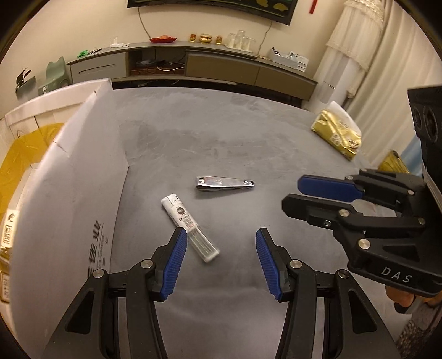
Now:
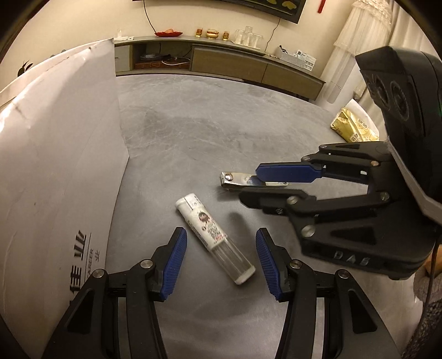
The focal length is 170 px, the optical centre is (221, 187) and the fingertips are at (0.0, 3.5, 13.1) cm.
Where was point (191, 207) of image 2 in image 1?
[172, 204]
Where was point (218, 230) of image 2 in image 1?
[191, 220]
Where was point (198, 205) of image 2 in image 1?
[177, 202]
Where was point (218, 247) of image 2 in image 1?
[191, 234]
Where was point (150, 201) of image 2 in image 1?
[142, 199]
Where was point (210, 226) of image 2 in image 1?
[185, 217]
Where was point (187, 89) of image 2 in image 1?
[175, 102]
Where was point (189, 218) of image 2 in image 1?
[170, 211]
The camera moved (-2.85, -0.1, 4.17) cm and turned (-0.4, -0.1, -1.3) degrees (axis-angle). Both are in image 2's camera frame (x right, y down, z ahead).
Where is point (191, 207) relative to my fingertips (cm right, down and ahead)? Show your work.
Match in image 1: (172, 204)
Lens distortion: too large to triangulate
Depth by eye ≈ 13.2 cm
Right of the camera = (x - centre x) × depth / focal length = (191 - 221) × 13.2 / 170 = -2.3 cm
Down from the camera = (y - centre y) × depth / focal length = (207 - 187) × 13.2 / 170 = 1.6 cm
From the fingertips = (right, down, depth) - fingertips = (-2.3, 1.6, 13.2) - (0.0, 3.5, 13.1) = (-2.3, -1.9, 0.1) cm
Is that point where the fingertips would close? maybe
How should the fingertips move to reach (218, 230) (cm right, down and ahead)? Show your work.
Match in image 1: (191, 220)
Lens distortion: small
Without the rotation = (191, 220) rotated by (0.4, 0.1, 1.3) degrees = (191, 218)
Shift in x = 191 - 218 = -27 px
Pixels from centre = 191 - 221 = -30 px
Depth = (focal length × move right - pixels from centre × move ahead) / shift = (170 × (-2.85) - (-30) × 4.17) / (-27) = (-484.5 - (-125.1)) / (-27) = -359.4 / (-27) = 13.3 cm
Right of the camera = (x - centre x) × depth / focal length = (218 - 221) × 13.3 / 170 = -0.2 cm
Down from the camera = (y - centre y) × depth / focal length = (230 - 187) × 13.3 / 170 = 3.4 cm
From the fingertips = (right, down, depth) - fingertips = (-0.2, 3.4, 13.3) - (0.0, 3.5, 13.1) = (-0.2, -0.1, 0.2) cm
Is that point where the fingertips would close? yes
